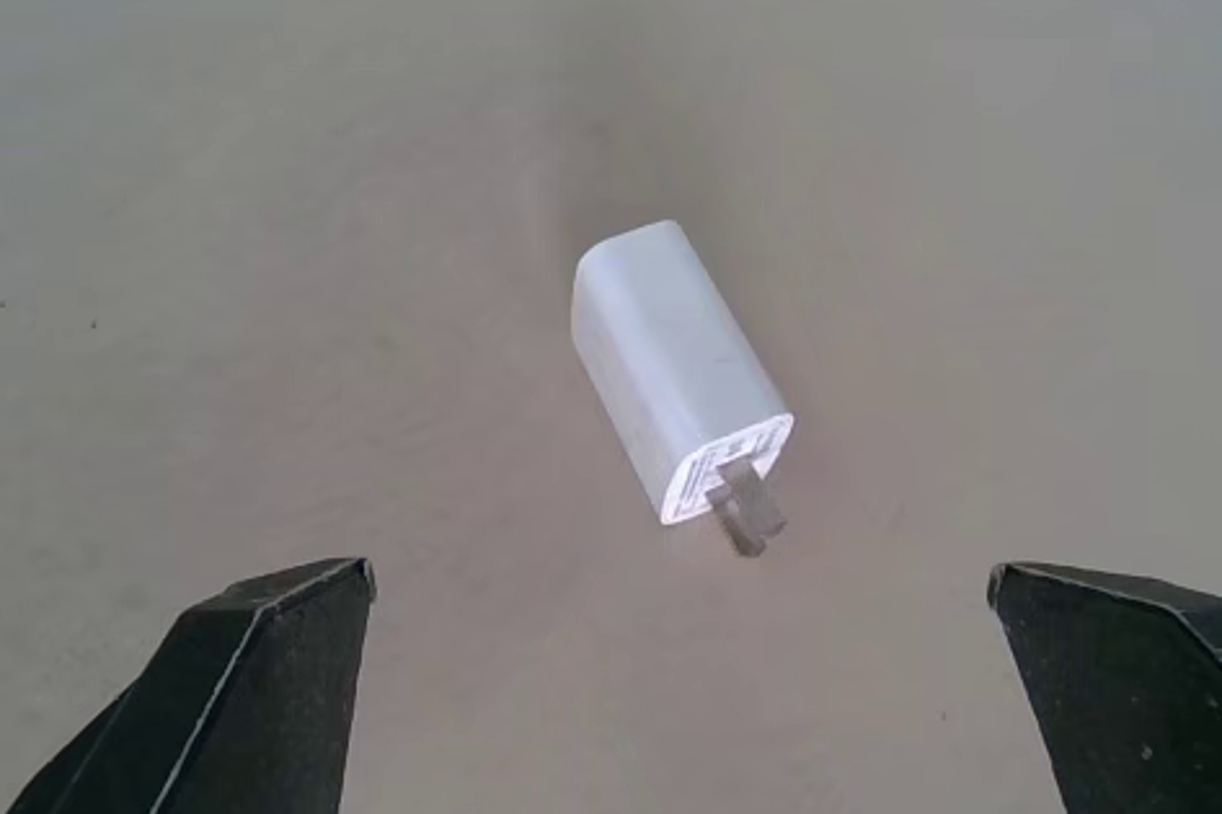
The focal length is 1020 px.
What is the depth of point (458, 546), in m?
0.205
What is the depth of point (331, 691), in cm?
9.2
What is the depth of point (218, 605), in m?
0.078
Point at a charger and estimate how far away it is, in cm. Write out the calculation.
Pixel: (683, 378)
Edge pixels: (603, 241), (765, 541)
Size in pixels = sqrt((765 - 603)**2 + (541 - 241)**2) = 341 px
True size ~ 6.9 cm
Distance from the camera = focal length * true size / size in pixels = 1020 * 6.9 / 341 = 20.6 cm
